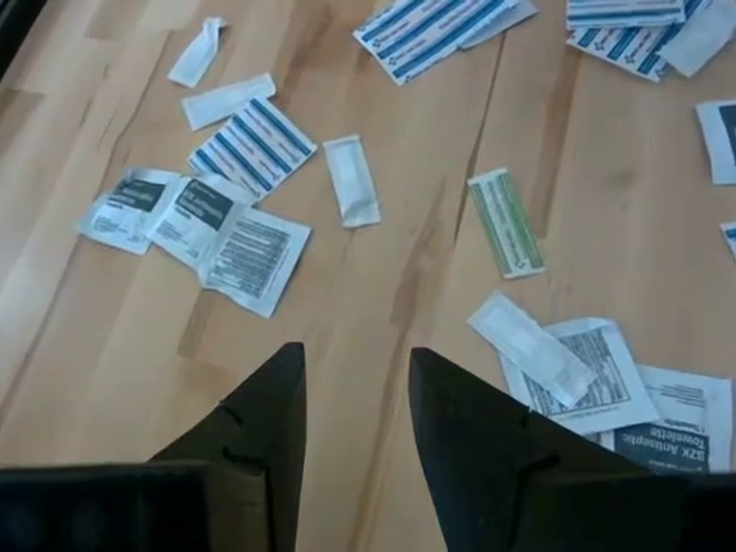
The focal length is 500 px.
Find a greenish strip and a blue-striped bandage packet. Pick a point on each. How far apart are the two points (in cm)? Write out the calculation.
Greenish strip: at (519, 215), depth ~ 26.0 cm
Blue-striped bandage packet: at (259, 147), depth ~ 30.7 cm
Offset in the image plane ~ 14.9 cm
Depth offset = 30.7 - 26.0 = 4.7 cm
Total distance = sqrt(offset in the image plane**2 + depth offset**2) = sqrt(14.9**2 + 4.7**2) = 15.6 cm
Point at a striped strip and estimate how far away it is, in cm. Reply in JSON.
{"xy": [287, 132], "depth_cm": 30.6}
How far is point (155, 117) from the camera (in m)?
0.333
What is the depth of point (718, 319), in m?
0.225
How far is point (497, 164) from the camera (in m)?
0.272
